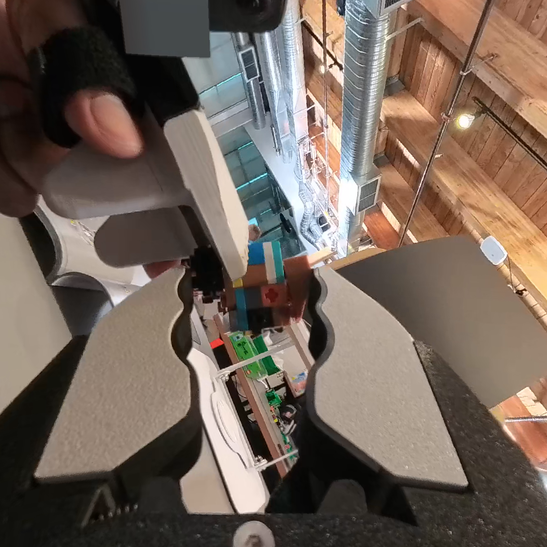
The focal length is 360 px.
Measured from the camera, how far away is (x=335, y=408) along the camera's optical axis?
7.4 cm

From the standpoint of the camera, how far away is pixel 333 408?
0.243 ft

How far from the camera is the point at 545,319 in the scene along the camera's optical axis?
151.65 inches

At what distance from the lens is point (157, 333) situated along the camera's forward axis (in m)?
0.091

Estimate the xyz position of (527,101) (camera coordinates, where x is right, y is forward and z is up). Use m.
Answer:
(1.636, 2.537, 1.099)

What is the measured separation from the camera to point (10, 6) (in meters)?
0.118

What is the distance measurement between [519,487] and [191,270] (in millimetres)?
109

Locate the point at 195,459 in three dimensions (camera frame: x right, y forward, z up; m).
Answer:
(-0.017, 0.075, -0.041)

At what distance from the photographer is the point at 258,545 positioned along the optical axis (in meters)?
0.050

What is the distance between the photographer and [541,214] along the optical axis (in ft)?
11.024

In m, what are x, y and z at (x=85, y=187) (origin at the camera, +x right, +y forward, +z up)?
(-0.063, 0.117, 0.027)

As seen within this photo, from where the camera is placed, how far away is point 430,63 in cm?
375.4

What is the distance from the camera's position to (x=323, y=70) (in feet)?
16.858
